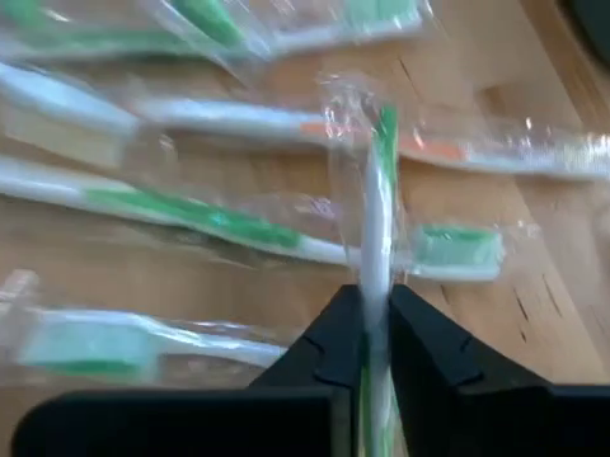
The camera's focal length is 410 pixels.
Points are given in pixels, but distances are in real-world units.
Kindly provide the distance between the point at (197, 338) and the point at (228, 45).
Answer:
approx. 8.6 cm
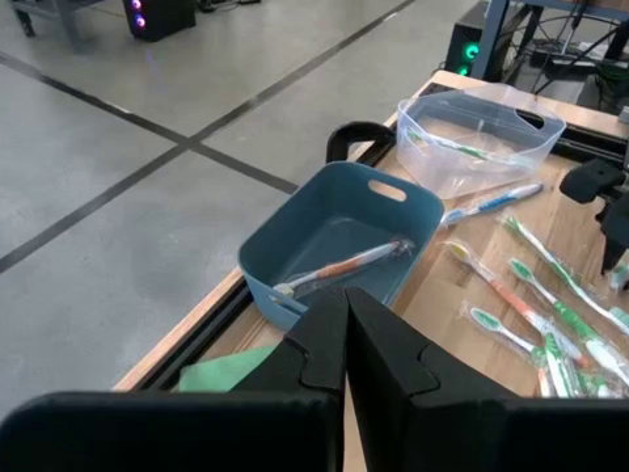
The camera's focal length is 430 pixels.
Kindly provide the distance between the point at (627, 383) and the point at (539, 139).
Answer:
approx. 35.1 cm
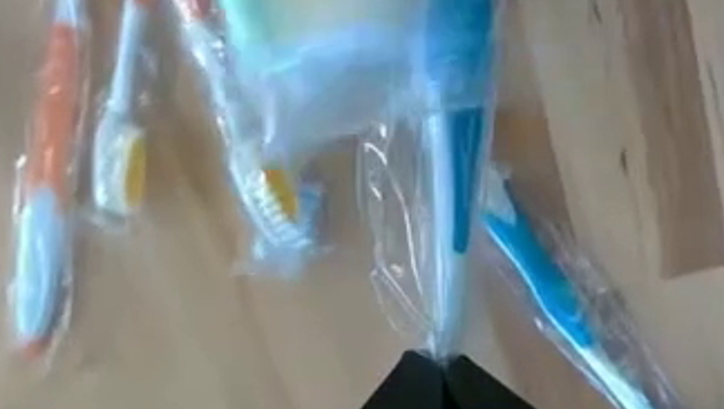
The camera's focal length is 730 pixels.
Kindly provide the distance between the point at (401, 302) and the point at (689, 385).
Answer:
approx. 9.8 cm
